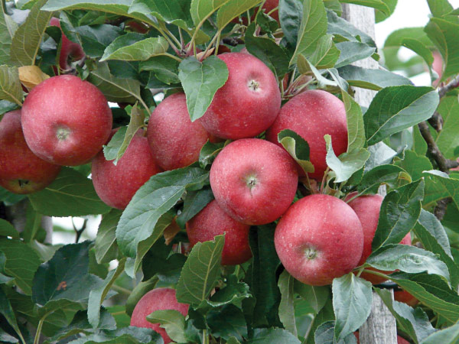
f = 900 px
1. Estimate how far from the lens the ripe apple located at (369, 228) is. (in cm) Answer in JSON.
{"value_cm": 75.1}
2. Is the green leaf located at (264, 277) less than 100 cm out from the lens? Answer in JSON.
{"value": true}
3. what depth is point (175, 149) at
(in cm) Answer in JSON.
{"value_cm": 78.4}
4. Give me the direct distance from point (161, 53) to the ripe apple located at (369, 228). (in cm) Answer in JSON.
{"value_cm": 23.0}
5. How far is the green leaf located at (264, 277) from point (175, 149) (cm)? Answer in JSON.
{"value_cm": 13.5}
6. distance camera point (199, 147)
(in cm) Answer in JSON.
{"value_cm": 79.3}
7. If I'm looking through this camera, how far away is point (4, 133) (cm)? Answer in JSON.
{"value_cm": 86.1}
